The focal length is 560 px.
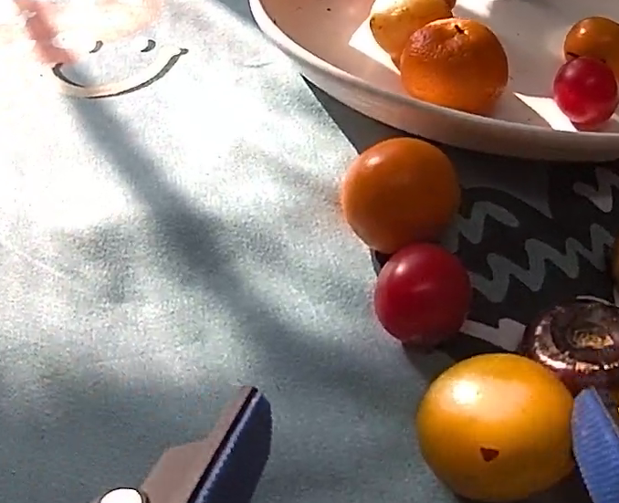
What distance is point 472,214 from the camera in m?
0.198

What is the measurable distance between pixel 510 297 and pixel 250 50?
7.05 inches

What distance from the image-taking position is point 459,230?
0.198 meters

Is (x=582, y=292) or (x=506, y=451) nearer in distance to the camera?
(x=506, y=451)

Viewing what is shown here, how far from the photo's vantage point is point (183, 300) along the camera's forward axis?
180mm

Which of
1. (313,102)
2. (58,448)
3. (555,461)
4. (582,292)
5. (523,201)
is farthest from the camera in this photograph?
(313,102)

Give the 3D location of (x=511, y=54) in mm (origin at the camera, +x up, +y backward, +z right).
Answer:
(103, -265, 102)

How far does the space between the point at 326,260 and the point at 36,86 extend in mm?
185

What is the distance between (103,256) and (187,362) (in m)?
0.054

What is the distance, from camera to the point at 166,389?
15.9 cm

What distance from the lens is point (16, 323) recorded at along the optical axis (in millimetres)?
173

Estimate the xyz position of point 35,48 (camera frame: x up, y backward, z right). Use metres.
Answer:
(0.112, -0.279, -0.161)

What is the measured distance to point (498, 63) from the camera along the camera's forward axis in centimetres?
20.8

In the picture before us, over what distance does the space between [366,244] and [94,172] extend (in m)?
0.115

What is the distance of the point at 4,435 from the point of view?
148mm

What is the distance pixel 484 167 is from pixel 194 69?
0.484ft

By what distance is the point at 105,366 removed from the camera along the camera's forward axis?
16.4 centimetres

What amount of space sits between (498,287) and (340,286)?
0.054 m

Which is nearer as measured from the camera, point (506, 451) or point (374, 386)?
point (506, 451)

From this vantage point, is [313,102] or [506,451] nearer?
[506,451]

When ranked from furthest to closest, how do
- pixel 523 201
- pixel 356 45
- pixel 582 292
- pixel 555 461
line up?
pixel 356 45
pixel 523 201
pixel 582 292
pixel 555 461

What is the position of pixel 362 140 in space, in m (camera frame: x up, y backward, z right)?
(0.045, -0.226, 0.021)

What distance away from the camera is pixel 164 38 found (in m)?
0.285
